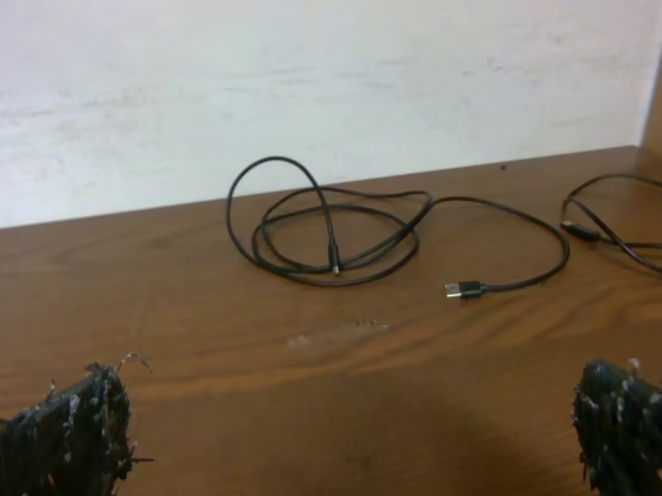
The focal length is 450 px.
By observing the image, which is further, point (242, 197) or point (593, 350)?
point (242, 197)

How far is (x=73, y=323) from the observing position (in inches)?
15.75

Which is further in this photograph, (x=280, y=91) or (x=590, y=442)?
(x=280, y=91)

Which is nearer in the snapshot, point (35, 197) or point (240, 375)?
point (240, 375)

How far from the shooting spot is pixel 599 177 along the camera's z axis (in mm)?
577

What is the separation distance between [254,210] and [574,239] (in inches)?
14.52

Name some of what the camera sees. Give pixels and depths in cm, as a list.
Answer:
- pale wall [279,83]: 53.7 cm

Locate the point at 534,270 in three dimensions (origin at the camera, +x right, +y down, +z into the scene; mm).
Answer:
(191, 21, 414)

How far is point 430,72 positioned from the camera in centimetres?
55.9

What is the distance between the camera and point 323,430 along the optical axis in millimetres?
286

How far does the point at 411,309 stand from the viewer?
1.253 feet

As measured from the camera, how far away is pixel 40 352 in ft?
1.220

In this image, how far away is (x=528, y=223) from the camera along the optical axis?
489 mm

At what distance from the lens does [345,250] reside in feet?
1.552

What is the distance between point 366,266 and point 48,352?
0.934 feet

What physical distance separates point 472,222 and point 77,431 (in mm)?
473

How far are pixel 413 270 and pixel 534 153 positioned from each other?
13.40 inches

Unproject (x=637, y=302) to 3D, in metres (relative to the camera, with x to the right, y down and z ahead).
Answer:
(0.257, 0.046, 0.365)
